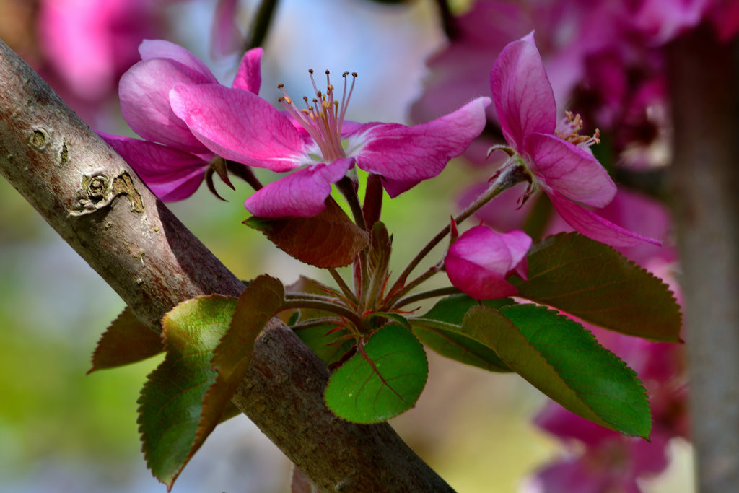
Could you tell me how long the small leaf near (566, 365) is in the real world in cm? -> About 3.0 centimetres
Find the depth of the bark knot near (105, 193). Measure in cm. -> About 15.6 centimetres
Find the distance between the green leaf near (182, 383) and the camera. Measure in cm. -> About 15.7 centimetres
